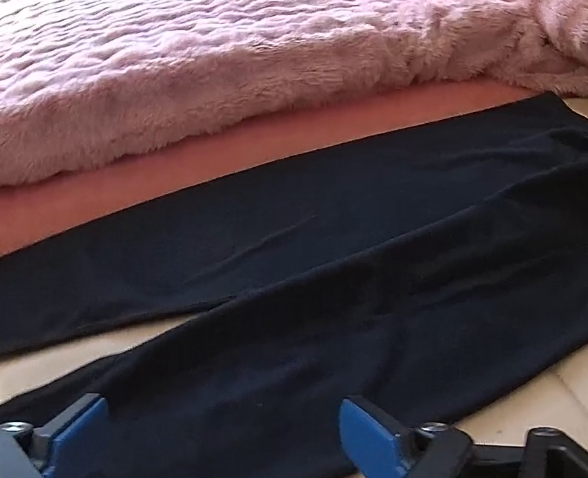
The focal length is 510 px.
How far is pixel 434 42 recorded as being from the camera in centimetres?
63.8

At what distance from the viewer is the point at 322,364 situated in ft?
1.151

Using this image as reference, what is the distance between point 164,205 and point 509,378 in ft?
1.145

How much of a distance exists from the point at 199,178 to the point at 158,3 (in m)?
0.690

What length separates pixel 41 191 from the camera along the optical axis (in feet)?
1.669

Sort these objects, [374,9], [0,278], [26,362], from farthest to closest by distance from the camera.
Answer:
[374,9] → [0,278] → [26,362]

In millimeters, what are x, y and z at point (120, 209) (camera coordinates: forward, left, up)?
(505, 178, 32)

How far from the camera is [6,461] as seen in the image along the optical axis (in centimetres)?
7.4

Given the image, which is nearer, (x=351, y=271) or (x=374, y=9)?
(x=351, y=271)

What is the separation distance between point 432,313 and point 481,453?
0.301 m

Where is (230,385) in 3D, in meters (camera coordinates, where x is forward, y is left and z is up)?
(0.339, 0.042, -0.101)

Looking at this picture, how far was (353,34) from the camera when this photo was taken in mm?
611

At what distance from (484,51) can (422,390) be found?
0.531 metres

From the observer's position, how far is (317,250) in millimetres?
417

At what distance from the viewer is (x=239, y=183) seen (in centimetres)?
50.2

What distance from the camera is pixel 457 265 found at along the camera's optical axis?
0.405 metres

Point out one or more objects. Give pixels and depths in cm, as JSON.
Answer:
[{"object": "pants", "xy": [357, 262], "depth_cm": 39.9}, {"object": "pink fluffy blanket", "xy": [150, 55], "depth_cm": 55.9}]

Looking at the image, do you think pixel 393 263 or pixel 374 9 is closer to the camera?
pixel 393 263
